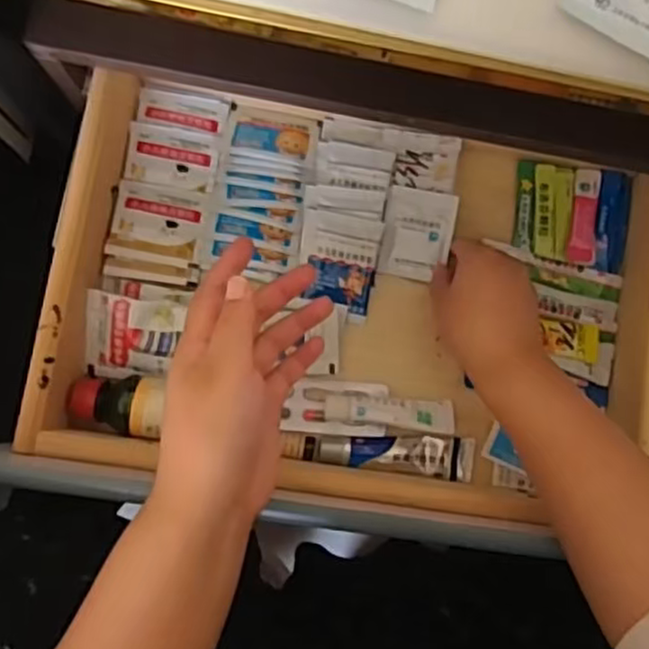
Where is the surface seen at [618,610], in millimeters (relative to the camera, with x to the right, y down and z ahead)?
(154, 149, 348)

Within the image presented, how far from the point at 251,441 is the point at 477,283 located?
18.7 cm

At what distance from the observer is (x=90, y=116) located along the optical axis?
492mm

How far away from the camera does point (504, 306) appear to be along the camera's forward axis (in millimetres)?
429

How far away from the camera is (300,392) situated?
532 millimetres

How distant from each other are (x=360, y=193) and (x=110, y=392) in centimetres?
22.6

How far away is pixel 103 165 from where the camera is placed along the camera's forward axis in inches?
19.86

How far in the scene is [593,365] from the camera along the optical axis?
51.5cm

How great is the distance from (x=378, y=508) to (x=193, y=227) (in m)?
0.244

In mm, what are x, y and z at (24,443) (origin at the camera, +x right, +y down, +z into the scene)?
(-181, 74, 460)

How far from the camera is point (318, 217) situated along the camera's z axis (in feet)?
1.736

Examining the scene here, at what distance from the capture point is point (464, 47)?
1.016 feet

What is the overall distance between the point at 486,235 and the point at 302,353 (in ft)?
0.701

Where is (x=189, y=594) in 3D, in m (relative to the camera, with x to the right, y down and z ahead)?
(-0.058, 0.122, 0.326)

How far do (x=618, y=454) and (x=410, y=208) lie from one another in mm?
249

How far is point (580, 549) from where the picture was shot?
372 mm

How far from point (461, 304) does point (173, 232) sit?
0.221 metres

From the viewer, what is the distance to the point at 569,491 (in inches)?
14.92
